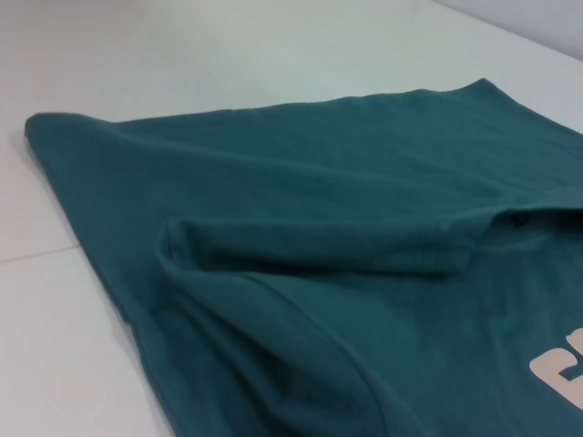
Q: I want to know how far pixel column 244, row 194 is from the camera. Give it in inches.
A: 15.7in
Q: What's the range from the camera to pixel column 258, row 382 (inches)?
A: 10.0in
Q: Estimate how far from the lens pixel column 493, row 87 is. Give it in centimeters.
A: 66.1cm
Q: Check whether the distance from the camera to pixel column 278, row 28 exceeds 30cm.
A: yes
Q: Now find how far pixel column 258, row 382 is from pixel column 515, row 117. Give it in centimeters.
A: 47.1cm
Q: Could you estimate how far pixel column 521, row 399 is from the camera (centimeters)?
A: 27.1cm
